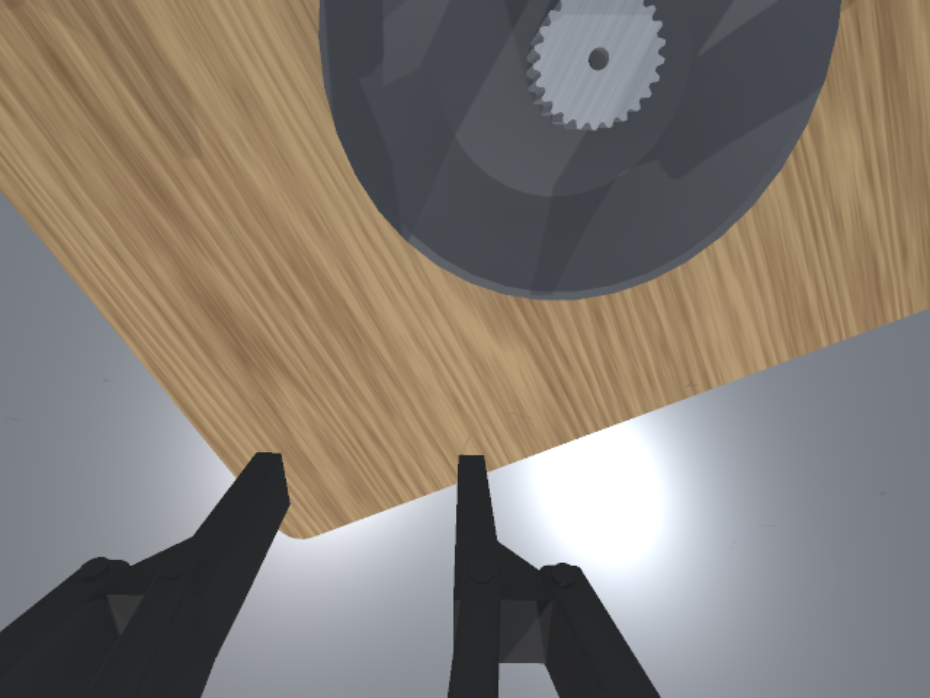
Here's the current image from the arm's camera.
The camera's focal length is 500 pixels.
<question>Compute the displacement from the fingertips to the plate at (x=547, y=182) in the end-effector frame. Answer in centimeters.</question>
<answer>right by 5.2, up by 6.7, forward by 7.6</answer>
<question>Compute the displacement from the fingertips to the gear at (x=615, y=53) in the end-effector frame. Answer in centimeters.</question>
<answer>right by 6.5, up by 10.3, forward by 5.3</answer>
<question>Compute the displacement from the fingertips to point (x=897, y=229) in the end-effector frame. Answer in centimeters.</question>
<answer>right by 18.0, up by 5.0, forward by 7.9</answer>
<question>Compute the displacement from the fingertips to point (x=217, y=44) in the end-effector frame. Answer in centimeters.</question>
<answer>left by 5.6, up by 10.8, forward by 8.1</answer>
